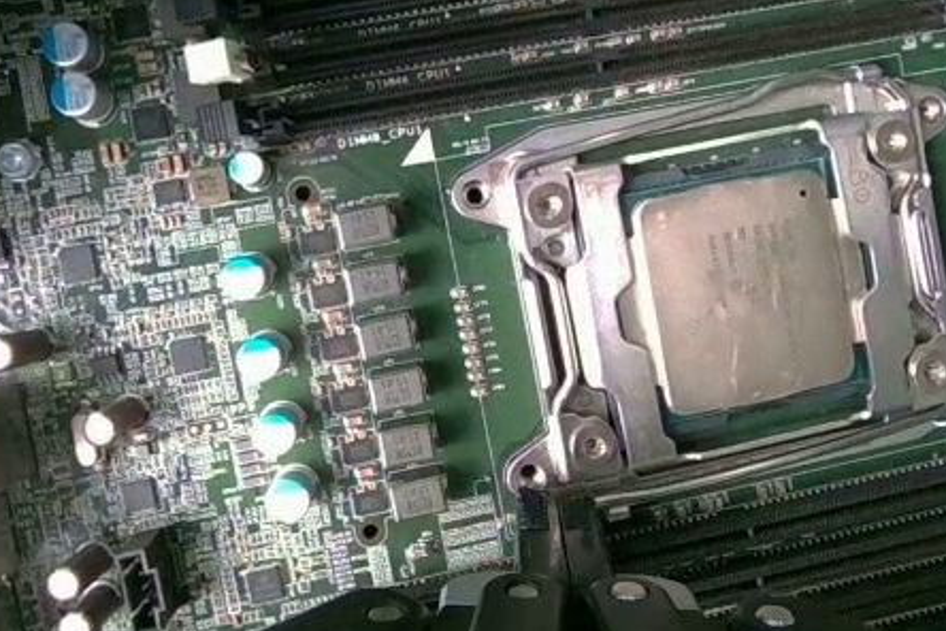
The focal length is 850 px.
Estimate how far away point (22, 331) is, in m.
0.158
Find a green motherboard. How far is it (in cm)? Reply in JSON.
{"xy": [156, 359], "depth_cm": 16.1}
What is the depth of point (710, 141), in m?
0.167
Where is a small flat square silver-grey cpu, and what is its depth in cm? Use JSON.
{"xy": [751, 288], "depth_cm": 16.3}
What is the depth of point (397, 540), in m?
0.166
